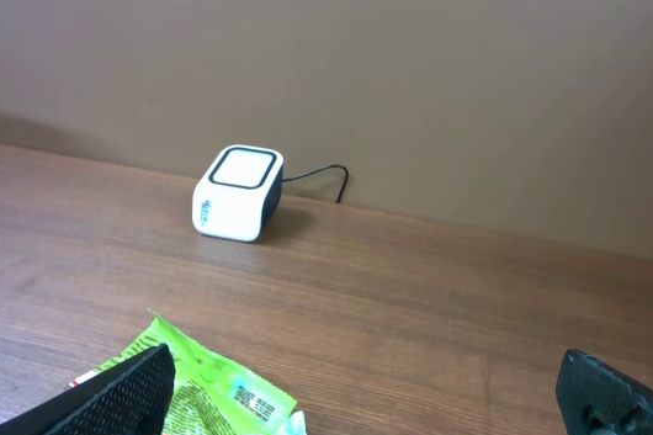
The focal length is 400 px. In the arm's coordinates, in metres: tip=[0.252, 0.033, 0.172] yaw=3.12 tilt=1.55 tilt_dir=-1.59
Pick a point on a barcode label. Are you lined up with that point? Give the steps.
Barcode label: at (244, 396)
Where the gripper would land if lowered straight down: below the picture
Offset right in the picture ~ -0.063 m
Offset up in the picture ~ 0.118 m
Picture right, in the arm's axes = (cos(yaw), sin(yaw)) = (cos(3.12), sin(3.12)) = (-1.000, 0.022)
Picture up, in the arm's axes = (-sin(yaw), cos(yaw)) = (-0.022, -1.000)
Move = offset right * picture right + offset up * picture up = -0.063 * (-1.000, 0.022) + 0.118 * (-0.022, -1.000) = (0.060, -0.119) m
Target = tip + move = (0.252, 0.033) + (0.060, -0.119) = (0.312, -0.086) m
Distance to move = sqrt(0.060**2 + (-0.119)**2) = 0.133 m
Lined up (within 0.02 m)? 0.133 >= 0.02, so no
